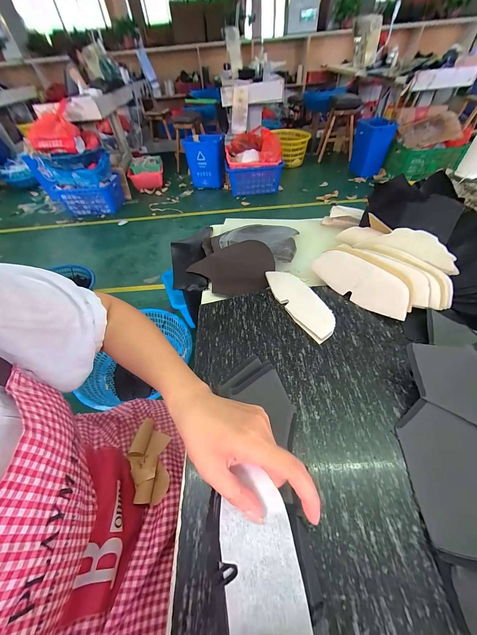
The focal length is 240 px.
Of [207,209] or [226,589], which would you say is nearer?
[226,589]

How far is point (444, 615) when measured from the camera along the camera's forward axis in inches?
6.96

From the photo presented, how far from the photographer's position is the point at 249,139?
221.2 cm

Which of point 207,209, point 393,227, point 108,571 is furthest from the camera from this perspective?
point 207,209

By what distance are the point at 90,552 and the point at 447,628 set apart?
1.123 feet

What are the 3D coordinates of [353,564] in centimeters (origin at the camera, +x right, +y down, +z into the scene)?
(9.6, 20.5, 19.7)

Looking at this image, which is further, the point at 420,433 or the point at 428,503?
the point at 420,433

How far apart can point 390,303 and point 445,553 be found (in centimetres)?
27.7

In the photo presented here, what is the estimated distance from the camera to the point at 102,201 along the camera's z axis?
2364 mm

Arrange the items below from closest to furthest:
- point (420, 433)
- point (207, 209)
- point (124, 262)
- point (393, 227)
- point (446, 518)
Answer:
point (446, 518) → point (420, 433) → point (393, 227) → point (124, 262) → point (207, 209)

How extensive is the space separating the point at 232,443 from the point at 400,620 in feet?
0.578

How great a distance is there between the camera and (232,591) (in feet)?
0.597

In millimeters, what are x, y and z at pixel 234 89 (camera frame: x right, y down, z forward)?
(-31, -1937, 2020)

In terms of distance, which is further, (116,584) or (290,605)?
(116,584)

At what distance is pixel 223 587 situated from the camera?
0.185 metres

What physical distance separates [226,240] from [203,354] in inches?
10.74

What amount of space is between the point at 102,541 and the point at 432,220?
671 mm

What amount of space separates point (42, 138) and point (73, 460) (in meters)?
2.696

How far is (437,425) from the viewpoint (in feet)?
0.809

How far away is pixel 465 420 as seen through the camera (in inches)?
9.31

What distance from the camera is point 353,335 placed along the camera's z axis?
349 mm

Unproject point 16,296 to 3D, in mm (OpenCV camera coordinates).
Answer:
(-209, -20, 223)

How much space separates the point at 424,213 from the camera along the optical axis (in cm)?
41.7
